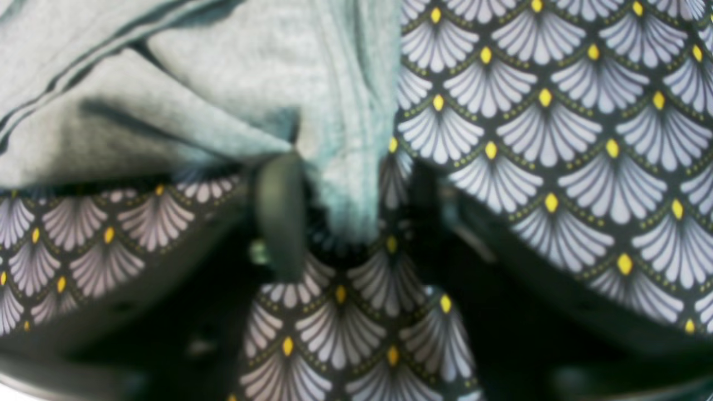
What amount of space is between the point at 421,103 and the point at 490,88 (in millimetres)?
28

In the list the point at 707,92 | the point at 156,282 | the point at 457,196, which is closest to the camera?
the point at 156,282

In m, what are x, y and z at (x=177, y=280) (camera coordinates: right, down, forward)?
(-0.036, 0.016, 0.061)

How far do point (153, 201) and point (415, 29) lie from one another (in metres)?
0.13

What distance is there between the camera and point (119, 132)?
0.371ft

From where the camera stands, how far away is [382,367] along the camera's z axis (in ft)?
0.36

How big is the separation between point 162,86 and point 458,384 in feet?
0.49

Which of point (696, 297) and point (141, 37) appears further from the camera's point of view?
point (141, 37)

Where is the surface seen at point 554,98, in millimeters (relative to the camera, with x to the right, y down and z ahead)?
(77, -40, 119)

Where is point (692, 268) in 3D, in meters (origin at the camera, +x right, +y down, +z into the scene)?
(0.114, 0.023, 0.102)

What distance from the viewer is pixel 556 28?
125 mm

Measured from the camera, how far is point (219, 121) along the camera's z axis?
0.343 ft

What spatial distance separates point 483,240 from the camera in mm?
73

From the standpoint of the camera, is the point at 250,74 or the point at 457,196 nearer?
the point at 457,196

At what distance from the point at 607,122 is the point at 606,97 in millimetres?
10

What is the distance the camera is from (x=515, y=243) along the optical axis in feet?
0.23

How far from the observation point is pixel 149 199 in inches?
5.03

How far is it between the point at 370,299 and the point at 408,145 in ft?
0.20

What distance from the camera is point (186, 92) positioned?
0.353 ft

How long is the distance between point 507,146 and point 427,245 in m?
0.06

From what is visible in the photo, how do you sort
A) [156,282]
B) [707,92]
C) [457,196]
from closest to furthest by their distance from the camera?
[156,282] → [457,196] → [707,92]

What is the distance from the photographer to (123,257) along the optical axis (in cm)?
12.4
